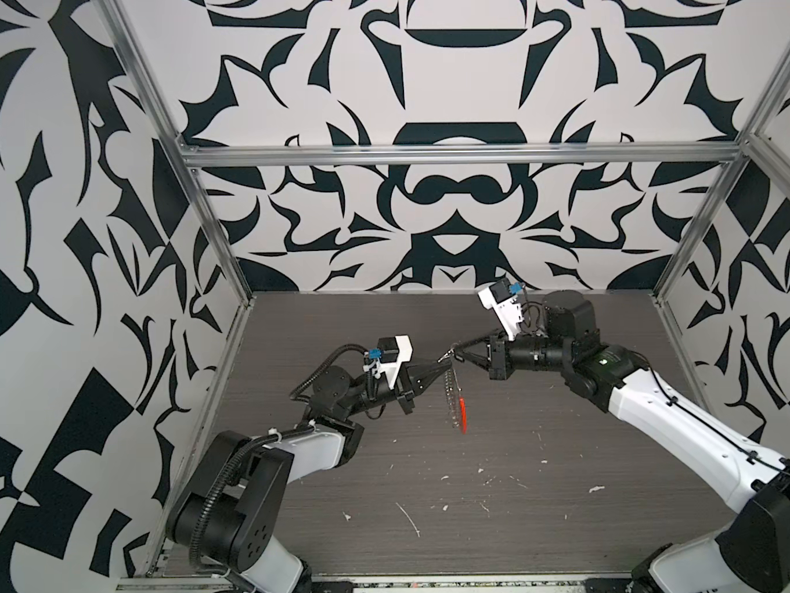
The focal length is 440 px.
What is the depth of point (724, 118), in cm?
92.8
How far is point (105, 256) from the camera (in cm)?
75.8
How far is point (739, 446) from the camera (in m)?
0.468
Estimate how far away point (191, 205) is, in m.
1.032
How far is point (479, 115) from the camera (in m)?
0.908
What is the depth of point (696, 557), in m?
0.558
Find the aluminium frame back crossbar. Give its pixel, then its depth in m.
(724, 155), 0.965 m
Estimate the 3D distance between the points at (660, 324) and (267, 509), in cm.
110.8
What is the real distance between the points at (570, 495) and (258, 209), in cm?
96.8
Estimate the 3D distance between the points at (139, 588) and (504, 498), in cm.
68.5
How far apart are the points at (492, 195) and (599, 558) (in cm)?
81.1
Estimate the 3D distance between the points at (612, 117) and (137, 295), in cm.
101.6
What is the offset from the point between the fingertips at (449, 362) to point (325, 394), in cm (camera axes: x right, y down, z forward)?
-18.7, 4.2, -9.9
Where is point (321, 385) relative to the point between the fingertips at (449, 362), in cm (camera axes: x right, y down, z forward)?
-19.4, 3.0, -9.4
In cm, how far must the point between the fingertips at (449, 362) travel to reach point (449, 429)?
27.7
